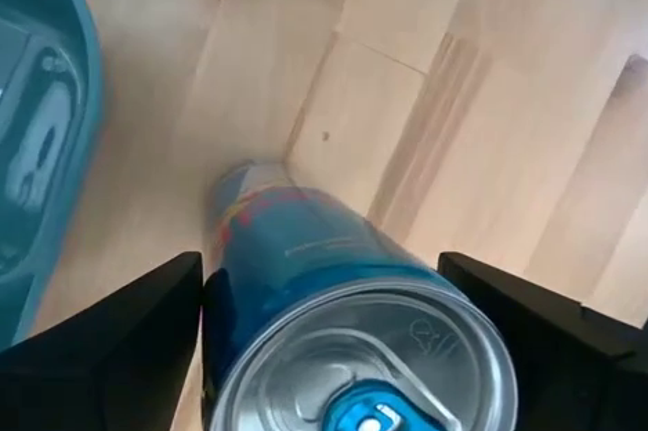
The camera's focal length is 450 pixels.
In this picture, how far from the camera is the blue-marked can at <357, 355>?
7.4 cm
